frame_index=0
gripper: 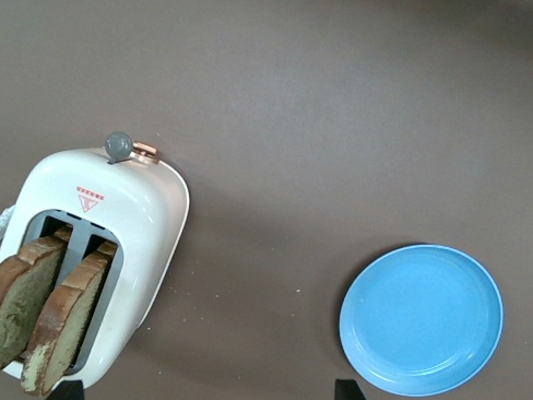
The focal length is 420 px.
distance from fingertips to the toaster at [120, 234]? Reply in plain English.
The gap between the jaw tips and the toaster at [120, 234] is about 8.8 inches.
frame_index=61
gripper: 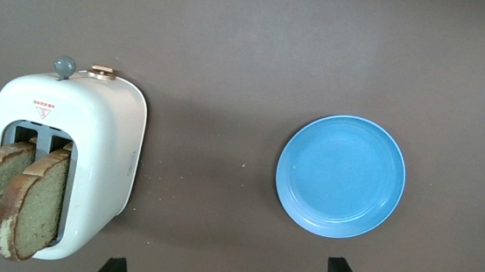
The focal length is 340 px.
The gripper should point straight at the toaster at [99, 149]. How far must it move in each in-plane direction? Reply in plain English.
Pointing the fingers straight at the toaster at [99, 149] calls for a shift of 6.5 inches to the left and 1.0 inches up.
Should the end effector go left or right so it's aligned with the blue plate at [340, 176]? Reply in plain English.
Horizontally, the blue plate at [340, 176] is offset from the gripper to the right.
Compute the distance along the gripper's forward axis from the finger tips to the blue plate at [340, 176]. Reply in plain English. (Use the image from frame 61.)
The remaining forward travel before the fingers are even with the blue plate at [340, 176] is 14.9 inches.
